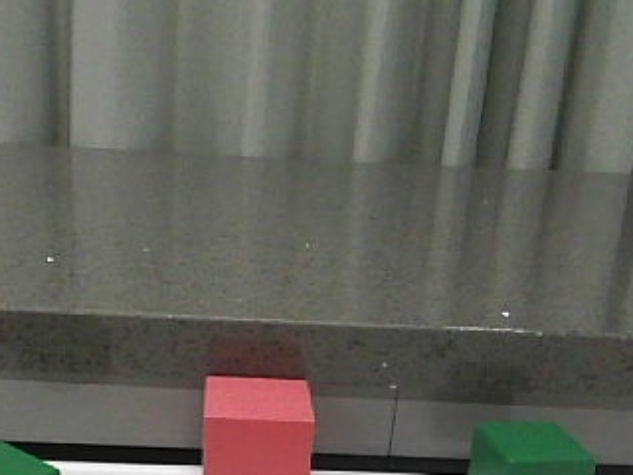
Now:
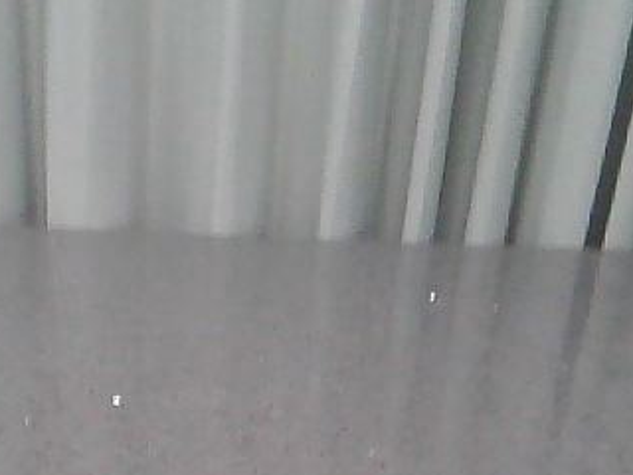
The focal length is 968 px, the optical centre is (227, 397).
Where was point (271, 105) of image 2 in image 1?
[305, 21]
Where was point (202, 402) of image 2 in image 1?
[238, 254]
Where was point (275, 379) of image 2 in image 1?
[316, 242]
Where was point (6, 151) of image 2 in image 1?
[30, 65]
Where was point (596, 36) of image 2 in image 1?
out of view
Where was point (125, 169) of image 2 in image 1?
[152, 87]
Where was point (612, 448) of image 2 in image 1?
out of view
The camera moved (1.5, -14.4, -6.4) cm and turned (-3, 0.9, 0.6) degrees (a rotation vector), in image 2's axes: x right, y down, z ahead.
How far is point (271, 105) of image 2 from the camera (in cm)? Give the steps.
Same point in image 1: (305, 21)
Lens distortion: small
With the camera's turn undone = (305, 21) rotated by (3, -0.9, -0.6) degrees = (287, -39)
Parallax in y = -39 - 105 = -144 px
Pixels from centre = -39 - 397 = -436 px
Depth = (focal length × move down - pixels from centre × move ahead) / parallax = (968 × (-14.4) - (-436) × (-6.4)) / (-144) = (-13939.2 - 2790.4) / (-144) = -16729.6 / (-144) = 116.2 cm
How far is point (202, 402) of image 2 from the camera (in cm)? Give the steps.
Same point in image 1: (238, 254)
Lens distortion: small
With the camera's turn undone = (238, 254) rotated by (3, -0.9, -0.6) degrees = (221, 202)
Parallax in y = 202 - 402 = -200 px
Pixels from centre = 202 - 397 = -195 px
Depth = (focal length × move down - pixels from centre × move ahead) / parallax = (968 × (-14.4) - (-195) × (-6.4)) / (-200) = (-13939.2 - 1248) / (-200) = -15187.2 / (-200) = 75.9 cm
